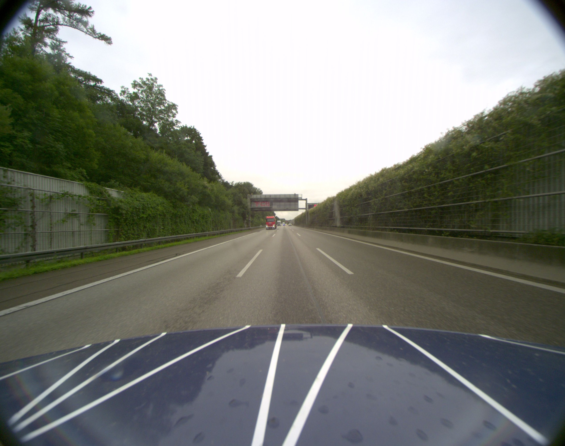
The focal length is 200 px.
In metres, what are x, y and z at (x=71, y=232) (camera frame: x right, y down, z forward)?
(-11.85, 0.38, 11.09)

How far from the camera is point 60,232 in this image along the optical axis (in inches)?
415

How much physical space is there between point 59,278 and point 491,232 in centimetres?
1493

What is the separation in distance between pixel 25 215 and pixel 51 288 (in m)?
6.47

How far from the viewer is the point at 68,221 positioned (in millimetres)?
10914

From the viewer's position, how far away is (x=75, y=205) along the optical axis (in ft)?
37.1

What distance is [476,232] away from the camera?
7230 millimetres

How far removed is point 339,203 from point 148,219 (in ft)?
62.1

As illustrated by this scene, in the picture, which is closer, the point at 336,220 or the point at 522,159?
the point at 522,159

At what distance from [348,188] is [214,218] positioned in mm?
21376

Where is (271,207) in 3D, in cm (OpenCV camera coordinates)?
(-356, -531, 5943)

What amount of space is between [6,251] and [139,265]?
17.9 feet

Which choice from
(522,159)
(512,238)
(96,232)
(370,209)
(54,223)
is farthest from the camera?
(370,209)

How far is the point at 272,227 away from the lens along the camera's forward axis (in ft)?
179

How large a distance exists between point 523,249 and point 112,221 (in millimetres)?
19368

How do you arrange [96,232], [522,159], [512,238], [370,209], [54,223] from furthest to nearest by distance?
[370,209]
[96,232]
[54,223]
[512,238]
[522,159]

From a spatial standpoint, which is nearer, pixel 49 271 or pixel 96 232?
pixel 49 271

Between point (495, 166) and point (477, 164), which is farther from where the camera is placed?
point (477, 164)

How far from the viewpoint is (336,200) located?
24.1m

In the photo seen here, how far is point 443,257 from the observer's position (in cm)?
736

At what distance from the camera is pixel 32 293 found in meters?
5.38

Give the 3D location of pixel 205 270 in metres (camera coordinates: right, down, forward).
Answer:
(-2.93, 1.69, 7.38)

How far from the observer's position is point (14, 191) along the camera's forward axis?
869 cm
